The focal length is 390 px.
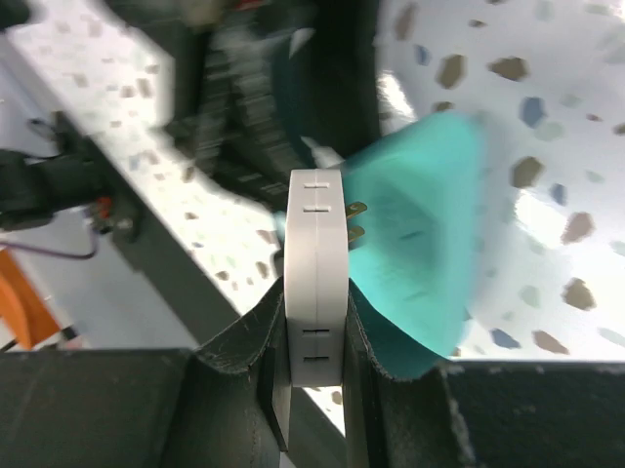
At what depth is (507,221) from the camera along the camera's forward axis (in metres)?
0.228

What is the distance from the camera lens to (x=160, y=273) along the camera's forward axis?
1.641ft

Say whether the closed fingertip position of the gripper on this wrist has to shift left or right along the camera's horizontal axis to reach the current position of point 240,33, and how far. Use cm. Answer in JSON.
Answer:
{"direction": "left", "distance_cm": 1.9}

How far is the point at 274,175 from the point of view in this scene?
162 millimetres

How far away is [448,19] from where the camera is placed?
0.208 metres

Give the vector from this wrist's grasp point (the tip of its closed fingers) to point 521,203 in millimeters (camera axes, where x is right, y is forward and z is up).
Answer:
(118, 70, 39)

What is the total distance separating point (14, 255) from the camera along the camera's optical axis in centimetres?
91.6

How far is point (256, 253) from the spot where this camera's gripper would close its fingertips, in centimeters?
23.6

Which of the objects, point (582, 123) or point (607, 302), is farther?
point (607, 302)

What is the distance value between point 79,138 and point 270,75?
0.503 metres

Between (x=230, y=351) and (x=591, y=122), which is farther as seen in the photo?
(x=591, y=122)

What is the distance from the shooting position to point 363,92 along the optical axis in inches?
6.25

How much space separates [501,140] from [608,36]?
6.3 centimetres

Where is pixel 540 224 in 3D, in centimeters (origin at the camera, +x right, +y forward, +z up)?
(12.6, 21.8, 0.9)

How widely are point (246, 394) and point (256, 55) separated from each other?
8.5cm

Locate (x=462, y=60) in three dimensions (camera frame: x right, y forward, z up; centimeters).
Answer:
(7.9, 21.2, 10.0)

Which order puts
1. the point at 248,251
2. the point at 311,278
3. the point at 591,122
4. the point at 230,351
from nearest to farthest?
the point at 230,351
the point at 311,278
the point at 591,122
the point at 248,251

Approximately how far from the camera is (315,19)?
0.484 ft

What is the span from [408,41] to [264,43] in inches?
6.20

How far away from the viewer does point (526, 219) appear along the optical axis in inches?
8.71

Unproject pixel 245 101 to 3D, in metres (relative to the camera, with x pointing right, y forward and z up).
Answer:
(-0.023, 0.117, 0.042)

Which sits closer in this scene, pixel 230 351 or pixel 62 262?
pixel 230 351

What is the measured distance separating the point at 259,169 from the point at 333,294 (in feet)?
0.271

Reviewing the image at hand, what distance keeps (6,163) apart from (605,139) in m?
0.524

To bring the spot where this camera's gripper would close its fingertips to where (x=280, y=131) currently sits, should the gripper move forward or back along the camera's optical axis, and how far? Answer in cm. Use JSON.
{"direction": "back", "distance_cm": 2.6}

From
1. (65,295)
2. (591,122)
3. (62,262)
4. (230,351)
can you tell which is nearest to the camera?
(230,351)

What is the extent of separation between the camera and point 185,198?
416mm
